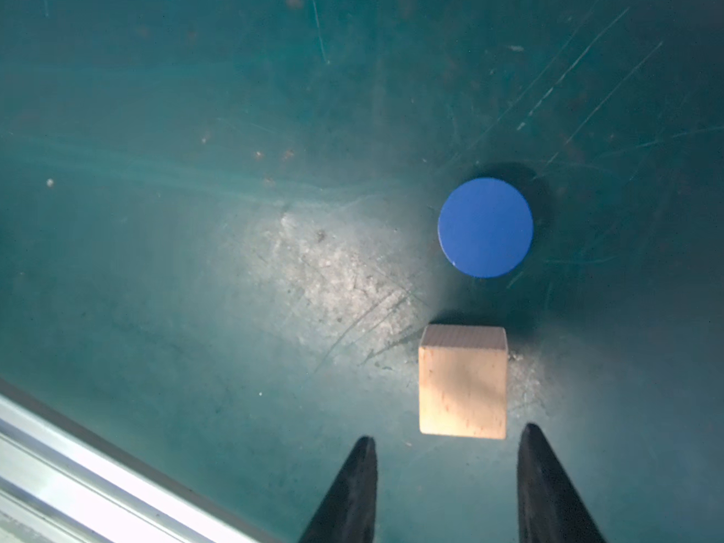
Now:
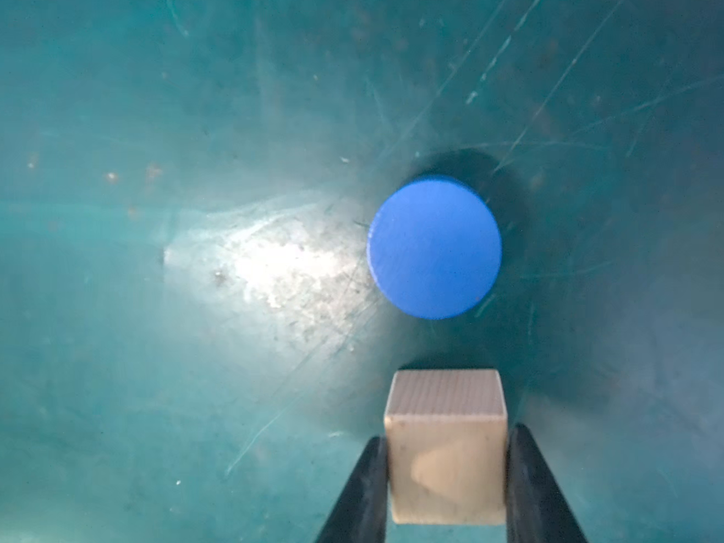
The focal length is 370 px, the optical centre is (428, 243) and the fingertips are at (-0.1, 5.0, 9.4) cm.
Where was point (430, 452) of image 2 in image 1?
[451, 376]
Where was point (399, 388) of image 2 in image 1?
[429, 334]
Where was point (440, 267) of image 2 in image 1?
[488, 241]
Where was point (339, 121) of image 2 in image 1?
[424, 133]
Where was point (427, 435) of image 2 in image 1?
[449, 362]
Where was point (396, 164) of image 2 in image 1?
[461, 168]
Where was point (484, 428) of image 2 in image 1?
[491, 359]
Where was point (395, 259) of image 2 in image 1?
[456, 232]
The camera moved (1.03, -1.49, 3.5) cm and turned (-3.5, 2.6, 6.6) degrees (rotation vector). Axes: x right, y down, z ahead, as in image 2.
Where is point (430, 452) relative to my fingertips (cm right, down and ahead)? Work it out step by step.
Match in image 1: (451, 376)
Lens distortion: small
Without the rotation = (451, 376) rotated by (3.5, -2.6, -6.6) degrees = (447, 348)
Parallax in y = 348 − 452 = -104 px
Pixels from centre = 348 − 243 = 105 px
Depth = (focal length × move down − pixels from centre × move ahead) ÷ parallax = (370 × (-1.49) − 105 × 3.5) ÷ (-104) = (-551.3 − 367.5) ÷ (-104) = -918.8 ÷ (-104) = 8.8 cm
Right of the camera ≈ 0.0 cm
Down from the camera ≈ 4.7 cm
Offset = (right, down, depth) − fingertips = (0.0, 4.7, 8.8) − (-0.1, 5.0, 9.4) = (0.1, -0.3, -0.6) cm
Between the fingers? yes
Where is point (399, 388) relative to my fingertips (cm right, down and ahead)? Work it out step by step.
Match in image 1: (429, 334)
Lens distortion: small
Without the rotation = (429, 334) rotated by (3.5, -2.6, -6.6) degrees = (421, 311)
Parallax in y = 311 − 388 = -77 px
Pixels from centre = 311 − 243 = 68 px
Depth = (focal length × move down − pixels from centre × move ahead) ÷ parallax = (370 × (-1.49) − 68 × 3.5) ÷ (-77) = (-551.3 − 238) ÷ (-77) = -789.3 ÷ (-77) = 10.3 cm
Right of the camera ≈ -0.8 cm
Down from the camera ≈ 3.8 cm
Offset = (right, down, depth) − fingertips = (-0.8, 3.8, 10.3) − (-0.1, 5.0, 9.4) = (-0.7, -1.2, 0.9) cm
Between the fingers? maybe
